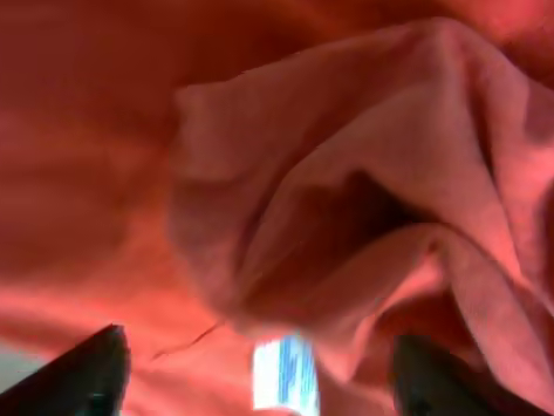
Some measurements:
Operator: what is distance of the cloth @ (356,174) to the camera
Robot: Roughly 4.5 inches.
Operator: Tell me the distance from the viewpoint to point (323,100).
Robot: Roughly 4.6 inches.
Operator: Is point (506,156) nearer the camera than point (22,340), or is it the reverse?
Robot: Point (506,156).
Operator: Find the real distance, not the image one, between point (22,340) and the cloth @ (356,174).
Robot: Roughly 6.5 inches.
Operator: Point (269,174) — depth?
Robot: Roughly 5.0 inches.
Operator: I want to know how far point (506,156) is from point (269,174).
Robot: Roughly 2.7 inches.
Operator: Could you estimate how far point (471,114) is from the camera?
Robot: Roughly 4.1 inches.
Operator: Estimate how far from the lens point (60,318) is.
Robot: Roughly 6.1 inches.
